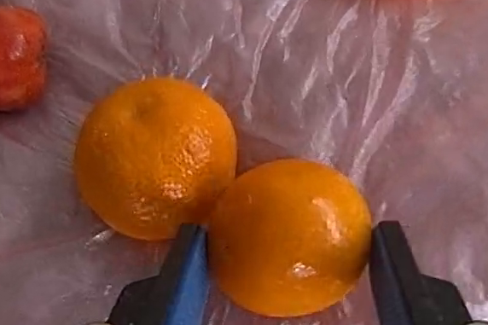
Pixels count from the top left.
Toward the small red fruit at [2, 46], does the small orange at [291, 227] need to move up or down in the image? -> Up.
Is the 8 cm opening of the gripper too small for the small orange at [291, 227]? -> Nope.
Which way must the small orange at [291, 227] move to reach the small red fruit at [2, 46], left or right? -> Left.
